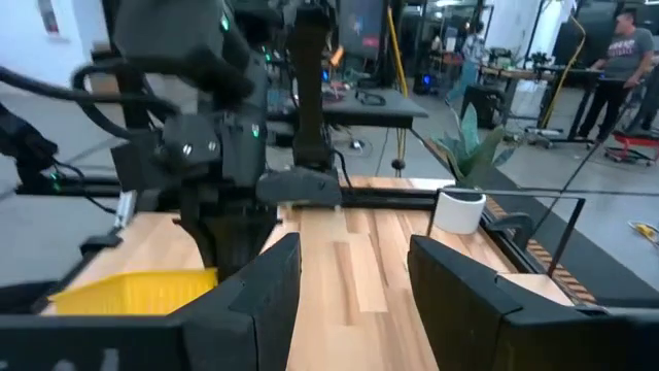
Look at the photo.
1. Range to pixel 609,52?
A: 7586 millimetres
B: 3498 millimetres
B
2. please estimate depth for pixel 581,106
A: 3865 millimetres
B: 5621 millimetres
A
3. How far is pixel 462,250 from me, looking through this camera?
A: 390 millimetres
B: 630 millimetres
B
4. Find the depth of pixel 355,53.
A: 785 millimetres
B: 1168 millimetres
B
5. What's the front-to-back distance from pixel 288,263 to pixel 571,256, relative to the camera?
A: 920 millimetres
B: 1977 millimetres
B
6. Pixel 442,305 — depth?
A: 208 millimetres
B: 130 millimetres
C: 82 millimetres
C
